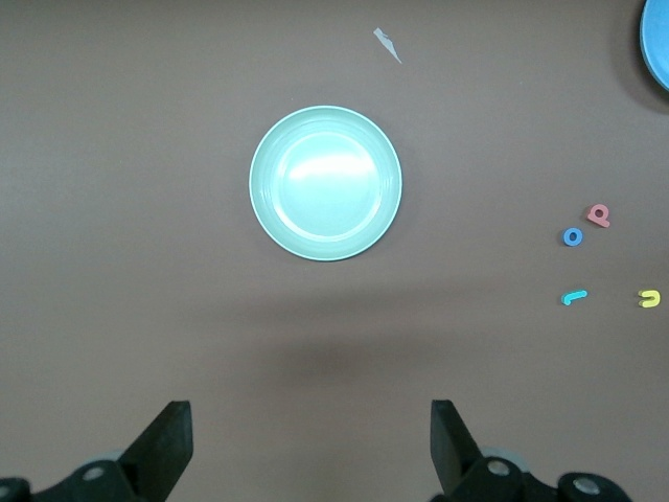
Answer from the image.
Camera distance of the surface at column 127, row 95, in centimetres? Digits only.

53.8

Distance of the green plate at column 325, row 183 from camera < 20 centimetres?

No

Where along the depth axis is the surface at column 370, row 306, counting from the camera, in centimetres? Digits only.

56.4

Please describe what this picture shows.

The picture shows a pale green plate on a plain greyish-brown surface, with four small colourful pieces shaped like letters or numbers to its right, part of a round blue object at the upper right edge, a small pale scrap or mark near the top, and two dark gripper fingers at the bottom.

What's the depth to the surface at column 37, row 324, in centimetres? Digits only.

57.5

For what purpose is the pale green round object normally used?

Serving or holding food

